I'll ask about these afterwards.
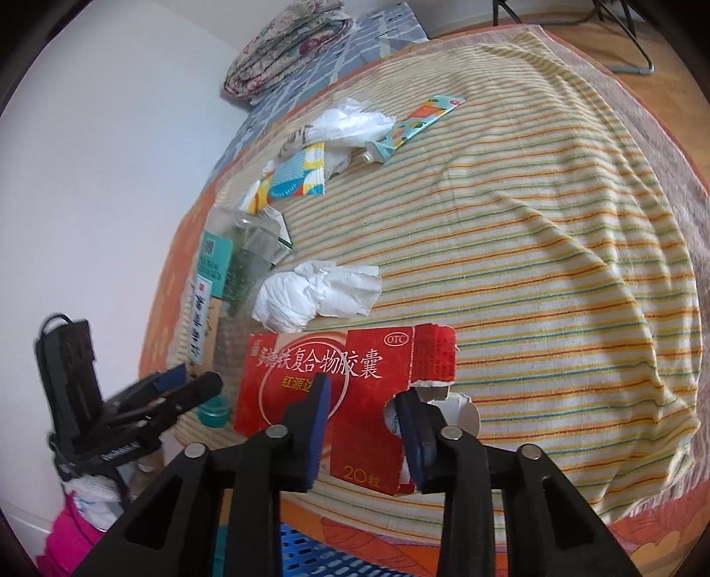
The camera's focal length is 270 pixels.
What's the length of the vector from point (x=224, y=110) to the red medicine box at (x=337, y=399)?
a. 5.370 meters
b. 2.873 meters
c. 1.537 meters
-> c.
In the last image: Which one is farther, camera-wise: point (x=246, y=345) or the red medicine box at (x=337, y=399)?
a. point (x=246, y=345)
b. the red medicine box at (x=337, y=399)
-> a.
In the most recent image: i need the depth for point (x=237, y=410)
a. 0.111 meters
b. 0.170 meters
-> b.
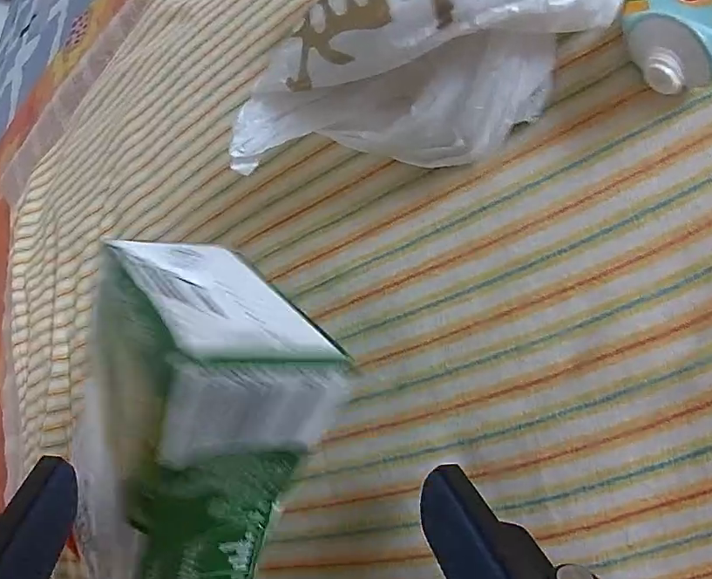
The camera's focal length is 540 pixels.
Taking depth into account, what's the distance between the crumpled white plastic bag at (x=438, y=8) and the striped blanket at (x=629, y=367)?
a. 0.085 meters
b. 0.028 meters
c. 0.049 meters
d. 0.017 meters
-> a.
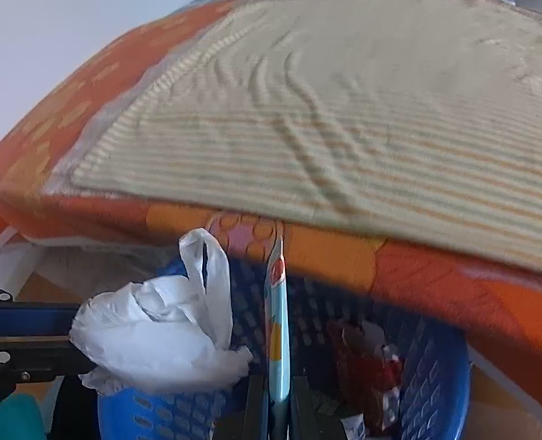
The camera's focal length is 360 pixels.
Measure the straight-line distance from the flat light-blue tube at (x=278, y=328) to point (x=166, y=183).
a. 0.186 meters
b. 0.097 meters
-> a.
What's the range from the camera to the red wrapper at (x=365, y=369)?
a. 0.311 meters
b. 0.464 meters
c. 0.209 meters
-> a.
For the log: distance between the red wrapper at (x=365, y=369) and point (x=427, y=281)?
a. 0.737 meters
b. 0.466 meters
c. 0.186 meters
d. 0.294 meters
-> c.
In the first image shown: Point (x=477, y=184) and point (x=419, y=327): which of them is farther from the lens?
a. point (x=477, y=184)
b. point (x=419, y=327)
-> a.
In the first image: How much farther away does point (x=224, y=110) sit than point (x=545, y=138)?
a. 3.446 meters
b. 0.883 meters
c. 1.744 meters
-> b.
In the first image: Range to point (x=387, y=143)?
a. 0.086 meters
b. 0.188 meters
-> b.
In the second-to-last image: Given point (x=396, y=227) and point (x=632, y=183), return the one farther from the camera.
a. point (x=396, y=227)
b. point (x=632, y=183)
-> a.
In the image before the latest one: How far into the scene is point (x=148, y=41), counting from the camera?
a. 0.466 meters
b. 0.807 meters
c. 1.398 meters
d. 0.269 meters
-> d.
